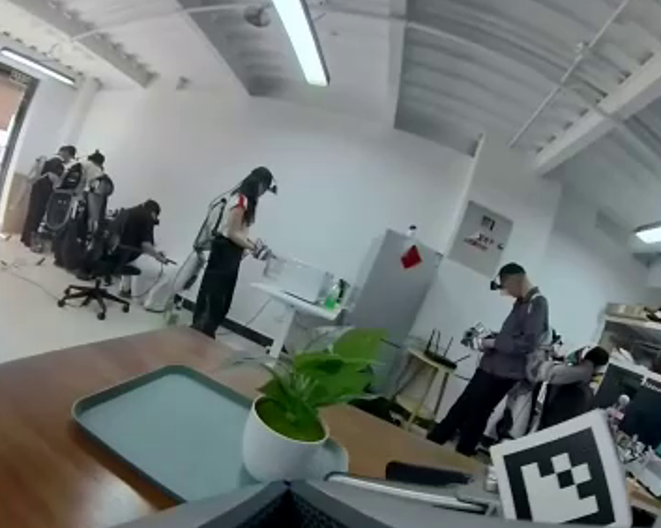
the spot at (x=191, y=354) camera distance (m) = 0.5
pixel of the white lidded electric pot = no white lidded electric pot in this image
